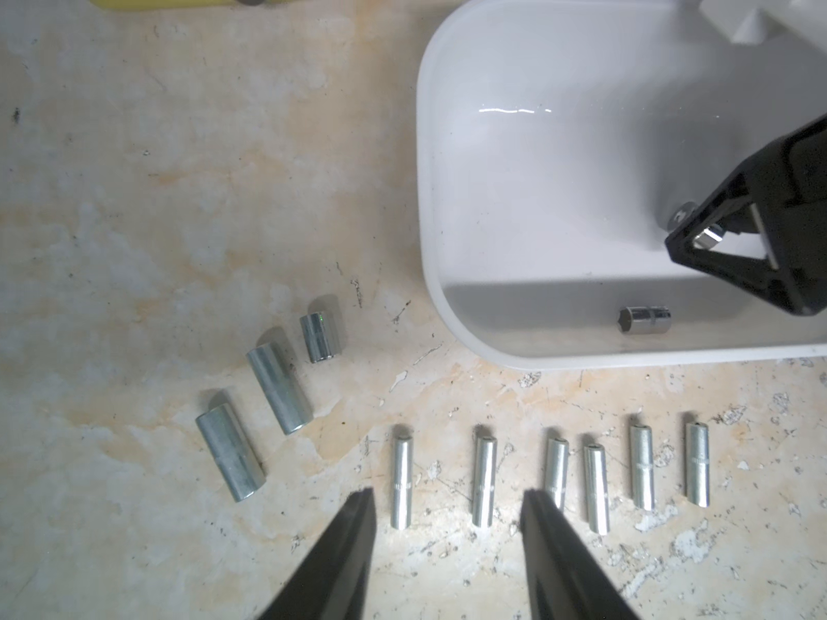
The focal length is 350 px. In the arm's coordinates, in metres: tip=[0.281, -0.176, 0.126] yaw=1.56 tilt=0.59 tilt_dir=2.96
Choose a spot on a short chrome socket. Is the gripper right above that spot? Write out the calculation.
Short chrome socket: at (707, 236)
Where the gripper would land: (437, 422)
Gap right in the picture ≈ 0.135 m
Gap up in the picture ≈ 0.093 m
Picture right, in the arm's axes = (cos(yaw), sin(yaw)) = (cos(1.56), sin(1.56)) = (0.011, 1.000)
Picture up, in the arm's axes = (-sin(yaw), cos(yaw)) = (-1.000, 0.011)
Move = gap right × picture right + gap up × picture up = 0.135 × (0.011, 1.000) + 0.093 × (-1.000, 0.011) = (-0.092, 0.136) m
Goal = tip + move = (0.281, -0.176) + (-0.092, 0.136) = (0.189, -0.040) m
Distance to move = √((-0.092)² + 0.136²) = 0.164 m
Lined up (within 0.02 m)? 0.164 ≥ 0.02, so no
